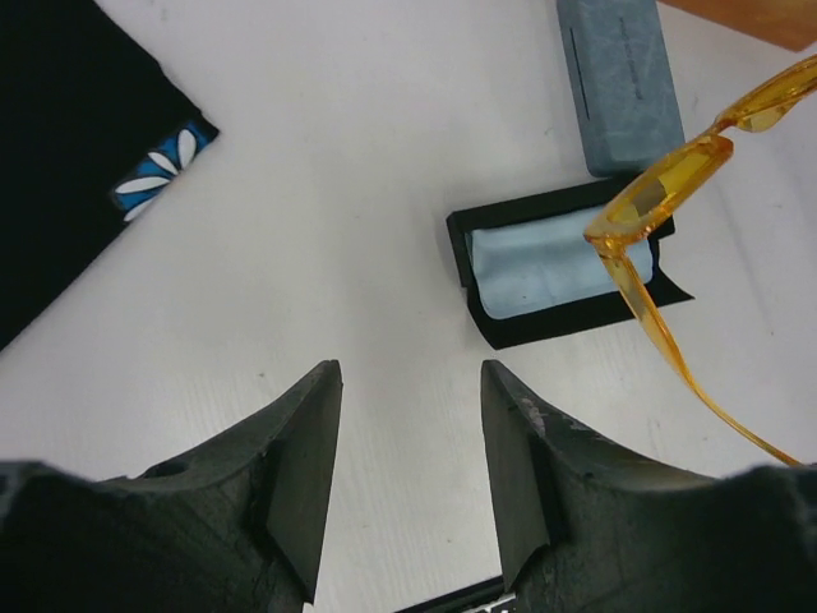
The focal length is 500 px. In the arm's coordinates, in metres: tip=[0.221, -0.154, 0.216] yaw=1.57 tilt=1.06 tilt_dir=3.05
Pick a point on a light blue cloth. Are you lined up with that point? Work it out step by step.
Light blue cloth: at (540, 264)
Where the gripper would land, going straight down: (368, 384)
Offset right in the picture ≈ 0.123 m
Offset up in the picture ≈ 0.084 m
Picture right, in the arm's axes = (cos(yaw), sin(yaw)) = (cos(1.57), sin(1.57)) = (0.001, 1.000)
Picture up, in the arm's axes = (-sin(yaw), cos(yaw)) = (-1.000, 0.001)
Move = offset right · picture right + offset up · picture up = 0.123 · (0.001, 1.000) + 0.084 · (-1.000, 0.001) = (-0.084, 0.123) m
Target = tip + move = (0.221, -0.154) + (-0.084, 0.123) = (0.137, -0.031) m
Length of the move = √((-0.084)² + 0.123²) = 0.149 m
Lined up (within 0.02 m)? 0.149 ≥ 0.02, so no
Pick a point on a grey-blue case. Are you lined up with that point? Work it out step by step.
Grey-blue case: at (626, 101)
Where the gripper would land, going straight down: (368, 384)
Offset right in the picture ≈ 0.186 m
Offset up in the picture ≈ 0.203 m
Picture right, in the arm's axes = (cos(yaw), sin(yaw)) = (cos(1.57), sin(1.57)) = (0.001, 1.000)
Picture up, in the arm's axes = (-sin(yaw), cos(yaw)) = (-1.000, 0.001)
Move = offset right · picture right + offset up · picture up = 0.186 · (0.001, 1.000) + 0.203 · (-1.000, 0.001) = (-0.203, 0.186) m
Target = tip + move = (0.221, -0.154) + (-0.203, 0.186) = (0.018, 0.032) m
Length of the move = √((-0.203)² + 0.186²) = 0.275 m
Lined up (within 0.02 m)? 0.275 ≥ 0.02, so no
